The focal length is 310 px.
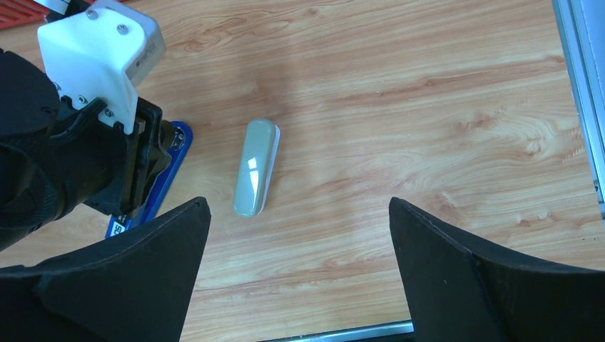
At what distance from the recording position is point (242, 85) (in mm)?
364

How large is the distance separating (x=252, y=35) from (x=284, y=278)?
288 mm

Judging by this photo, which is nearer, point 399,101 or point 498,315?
point 498,315

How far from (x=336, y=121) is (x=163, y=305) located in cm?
28.7

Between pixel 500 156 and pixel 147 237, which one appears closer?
pixel 147 237

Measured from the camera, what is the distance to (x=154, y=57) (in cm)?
19.4

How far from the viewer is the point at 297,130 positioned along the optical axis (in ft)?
1.170

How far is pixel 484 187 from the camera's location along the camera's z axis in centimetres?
33.6

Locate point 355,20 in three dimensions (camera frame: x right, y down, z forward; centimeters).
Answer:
(6.6, -17.4, 35.6)

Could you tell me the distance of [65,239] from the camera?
376 millimetres

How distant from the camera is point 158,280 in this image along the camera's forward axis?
97 millimetres

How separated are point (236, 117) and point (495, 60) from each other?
302mm

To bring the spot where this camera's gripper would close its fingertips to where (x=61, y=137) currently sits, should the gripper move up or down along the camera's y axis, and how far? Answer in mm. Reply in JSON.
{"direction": "up", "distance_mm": 37}

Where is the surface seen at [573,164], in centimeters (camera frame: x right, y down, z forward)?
(29.9, -0.5, 33.0)

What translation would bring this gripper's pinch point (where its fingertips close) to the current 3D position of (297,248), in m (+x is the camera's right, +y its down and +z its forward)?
(0.003, 0.073, 0.202)

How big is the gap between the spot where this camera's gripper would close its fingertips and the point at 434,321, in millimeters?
78

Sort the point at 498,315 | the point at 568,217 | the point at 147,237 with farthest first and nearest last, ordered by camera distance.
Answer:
the point at 568,217, the point at 147,237, the point at 498,315

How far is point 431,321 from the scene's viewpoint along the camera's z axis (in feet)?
0.329

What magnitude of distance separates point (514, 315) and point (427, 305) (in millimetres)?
45

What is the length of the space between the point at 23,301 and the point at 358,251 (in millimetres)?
323

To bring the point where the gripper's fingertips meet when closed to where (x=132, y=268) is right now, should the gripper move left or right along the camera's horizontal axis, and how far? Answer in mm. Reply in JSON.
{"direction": "left", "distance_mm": 39}

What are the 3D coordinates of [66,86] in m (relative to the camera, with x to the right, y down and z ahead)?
(-0.147, -0.052, 0.191)

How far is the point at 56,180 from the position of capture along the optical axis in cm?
17.0

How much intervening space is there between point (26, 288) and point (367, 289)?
337mm

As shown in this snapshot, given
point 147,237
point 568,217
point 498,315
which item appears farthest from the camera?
point 568,217

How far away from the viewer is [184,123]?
361 mm

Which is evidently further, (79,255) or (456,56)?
(456,56)
